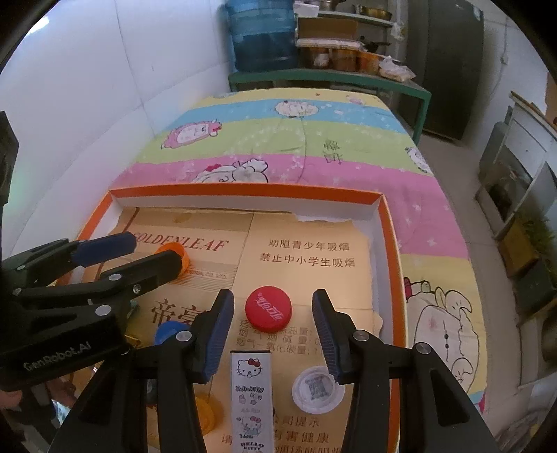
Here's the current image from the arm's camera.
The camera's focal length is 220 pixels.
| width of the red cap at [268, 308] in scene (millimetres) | 30 |
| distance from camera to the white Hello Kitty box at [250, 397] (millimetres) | 98 |
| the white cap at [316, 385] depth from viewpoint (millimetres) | 104 |
